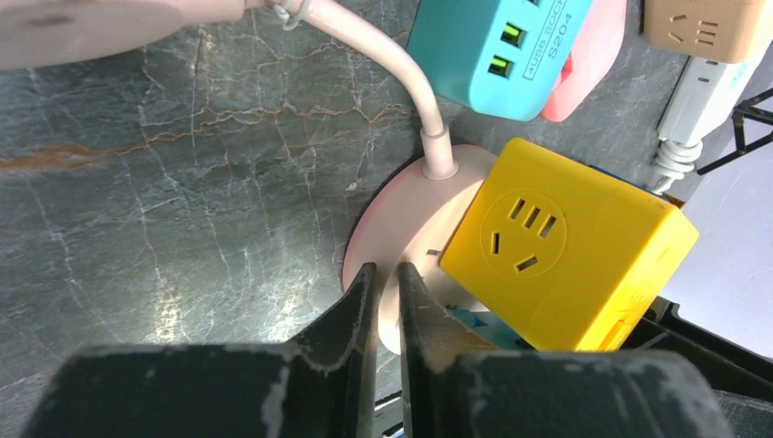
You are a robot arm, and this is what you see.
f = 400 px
Would the yellow cube adapter be cut away before the middle if you cropped the photo bit by bit from its left side?
Answer:
no
To reach the yellow cube adapter from the image centre, should the gripper move towards or away from the image's left edge?
Answer:
away from
If the photo is revealed on screen with a downward wipe, which of the yellow cube adapter or the teal USB power strip shows up first?
Answer:
the teal USB power strip
